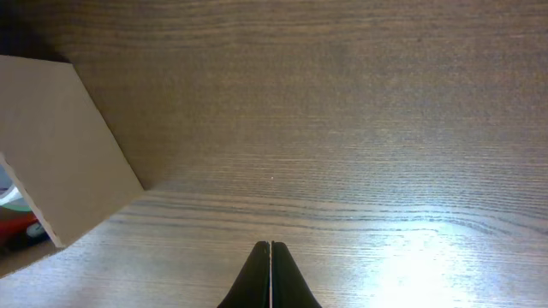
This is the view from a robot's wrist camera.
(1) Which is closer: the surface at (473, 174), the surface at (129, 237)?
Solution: The surface at (473, 174)
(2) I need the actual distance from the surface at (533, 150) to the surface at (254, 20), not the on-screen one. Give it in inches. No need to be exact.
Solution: 10 inches
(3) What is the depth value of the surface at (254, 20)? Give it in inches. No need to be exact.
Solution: 9 inches
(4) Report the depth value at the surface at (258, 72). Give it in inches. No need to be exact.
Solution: 9 inches
